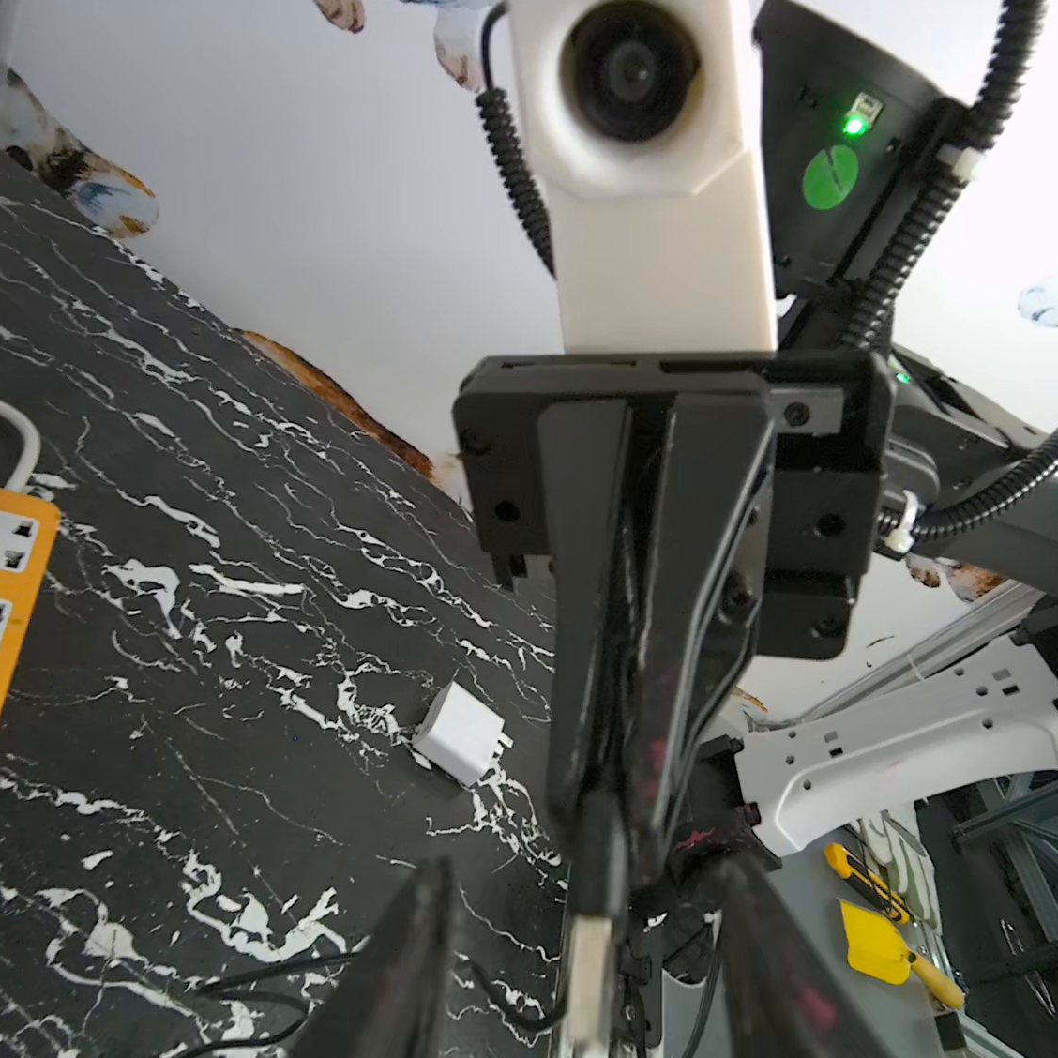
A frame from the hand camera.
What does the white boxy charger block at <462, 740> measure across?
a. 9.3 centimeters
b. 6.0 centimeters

b.

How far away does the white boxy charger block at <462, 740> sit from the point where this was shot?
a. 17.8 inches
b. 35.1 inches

a.

